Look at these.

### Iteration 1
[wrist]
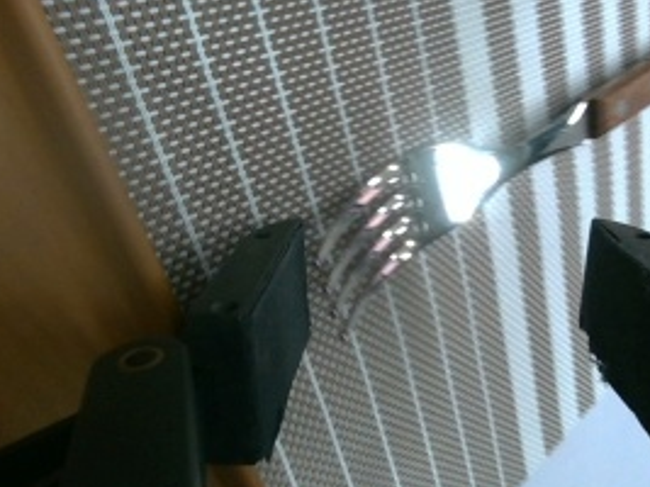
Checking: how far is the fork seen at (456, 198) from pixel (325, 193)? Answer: about 3.9 cm
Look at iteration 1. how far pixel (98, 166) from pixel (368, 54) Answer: about 5.7 cm
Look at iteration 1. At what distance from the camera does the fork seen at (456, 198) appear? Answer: about 13.1 cm

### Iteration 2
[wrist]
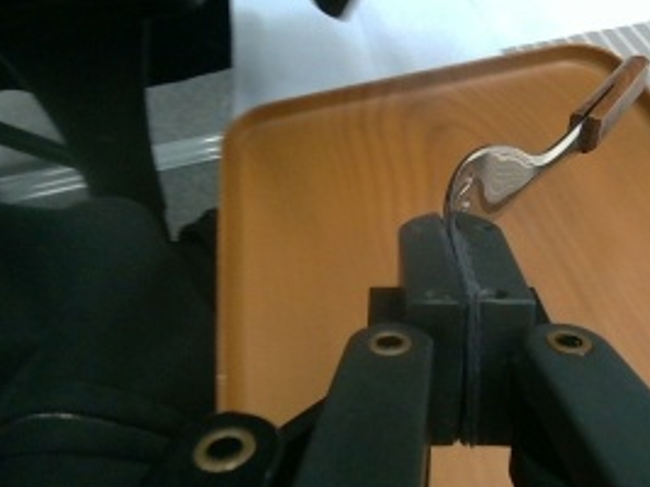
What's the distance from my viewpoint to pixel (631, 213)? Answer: about 25.4 cm
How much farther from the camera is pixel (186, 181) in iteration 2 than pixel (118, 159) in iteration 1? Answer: 153.4 cm
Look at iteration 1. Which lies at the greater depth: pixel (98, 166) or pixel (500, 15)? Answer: pixel (500, 15)
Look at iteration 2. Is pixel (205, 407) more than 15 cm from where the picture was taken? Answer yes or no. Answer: yes
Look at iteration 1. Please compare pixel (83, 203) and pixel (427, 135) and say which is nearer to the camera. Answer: pixel (83, 203)
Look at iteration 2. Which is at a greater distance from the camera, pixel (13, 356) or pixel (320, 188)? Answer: pixel (320, 188)
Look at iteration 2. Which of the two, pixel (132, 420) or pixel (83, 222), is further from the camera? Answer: pixel (83, 222)
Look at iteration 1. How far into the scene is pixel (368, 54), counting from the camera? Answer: about 10.9 cm
